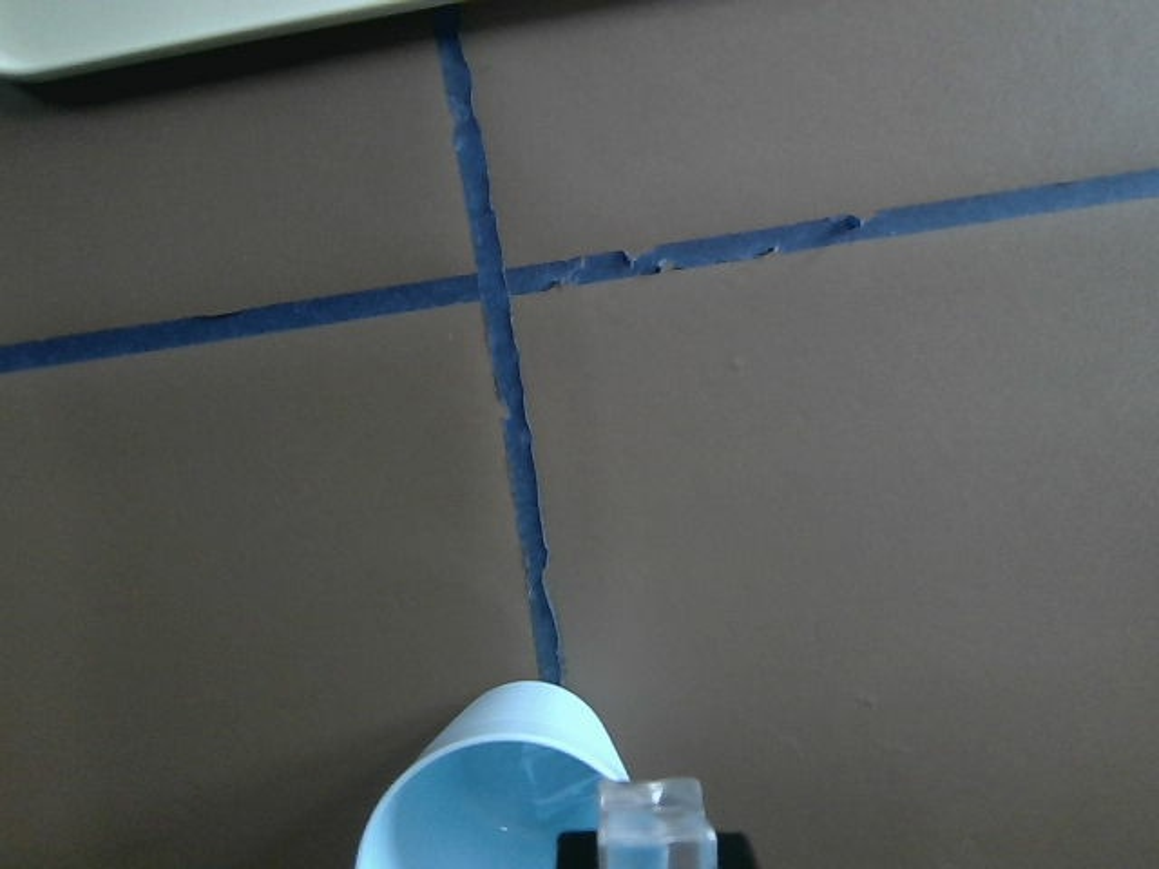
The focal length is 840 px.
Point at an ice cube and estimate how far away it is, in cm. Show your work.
Position in the image: (651, 813)
Endpoints: (598, 823), (708, 823)
Span in pixels = 708 - 598 = 110 px
Real span ~ 1.9 cm
Depth = focal length * real span / span in pixels = 840 * 1.9 / 110 = 14.5 cm
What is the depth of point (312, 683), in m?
0.292
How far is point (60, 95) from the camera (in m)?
0.293
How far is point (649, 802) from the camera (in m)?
0.149
